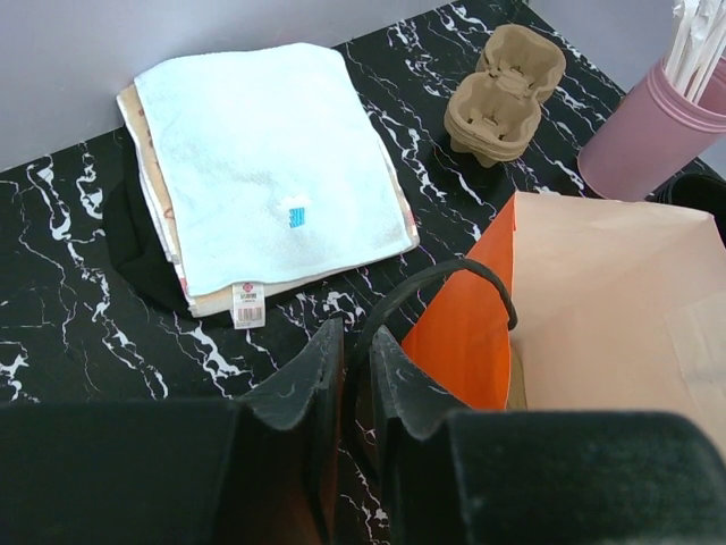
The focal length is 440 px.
Along the gripper's axis, how far is the bag at (618, 283) ahead of the jaws? Use a full sentence.
=> The fingertips would draw level with the bag at (618, 283) after a forward move of 10.1cm.
How far should the end effector advance along its axis to be level with the pale towel at (263, 135)? Use a full sentence.
=> The axial distance from the jaws to the pale towel at (263, 135) is 33.9cm.
Tell me whether the bag at (618, 283) is left or right of the end effector. Use a full sentence.
=> From the hand's current position, the bag at (618, 283) is to the right.
Compute the lateral displacement of the pale towel at (263, 135) from the center of the fingertips. Use a full sentence.
=> To be in line with the pale towel at (263, 135), the fingertips should slide 10.9cm left.
